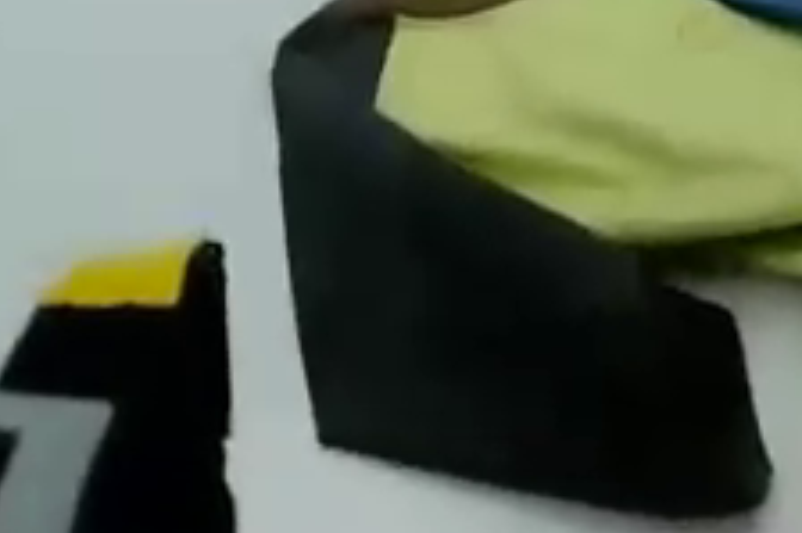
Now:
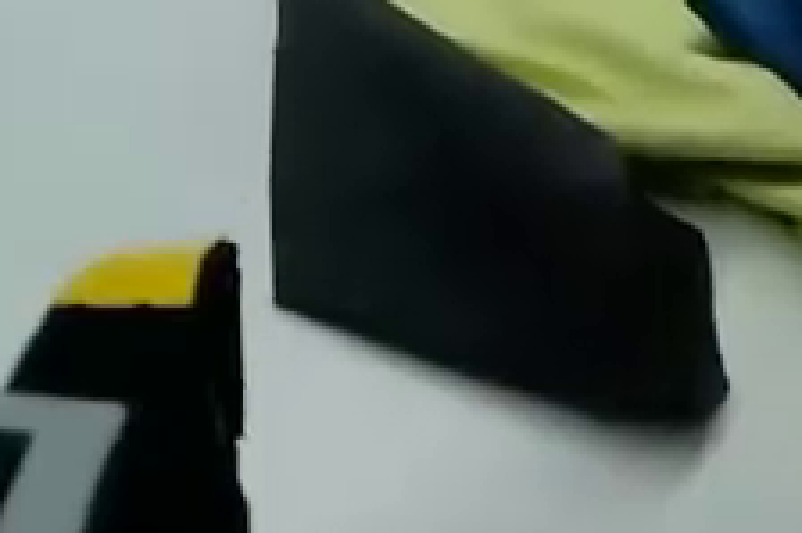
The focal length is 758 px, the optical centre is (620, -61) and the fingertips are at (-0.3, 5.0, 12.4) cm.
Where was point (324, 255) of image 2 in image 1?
[353, 385]
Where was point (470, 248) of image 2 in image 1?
[497, 366]
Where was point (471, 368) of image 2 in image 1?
[509, 482]
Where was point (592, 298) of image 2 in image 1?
[624, 408]
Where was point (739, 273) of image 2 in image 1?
[772, 349]
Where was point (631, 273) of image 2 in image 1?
[657, 366]
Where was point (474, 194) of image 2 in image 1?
[494, 314]
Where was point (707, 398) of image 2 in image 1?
[752, 490]
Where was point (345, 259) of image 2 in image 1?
[374, 386]
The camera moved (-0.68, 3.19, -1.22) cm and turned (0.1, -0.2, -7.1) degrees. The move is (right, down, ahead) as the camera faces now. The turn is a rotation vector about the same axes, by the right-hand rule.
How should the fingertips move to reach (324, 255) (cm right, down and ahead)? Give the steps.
Same point in image 1: (353, 385)
Lens distortion: too large to triangulate
Depth by eye ≈ 20.9 cm
Right of the camera ≈ -9.3 cm
Down from the camera ≈ 9.9 cm
Offset = (right, down, depth) - fingertips = (-9.3, 9.9, 20.9) - (-0.3, 5.0, 12.4) = (-9.0, 4.9, 8.5) cm
Between the fingers? no
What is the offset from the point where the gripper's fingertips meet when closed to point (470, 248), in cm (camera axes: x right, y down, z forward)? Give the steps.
Same point in image 1: (497, 366)
Lens distortion: too large to triangulate
Depth by eye ≈ 21.1 cm
Right of the camera ≈ -4.5 cm
Down from the camera ≈ 9.3 cm
Offset = (right, down, depth) - fingertips = (-4.5, 9.3, 21.1) - (-0.3, 5.0, 12.4) = (-4.2, 4.3, 8.7) cm
Between the fingers? no
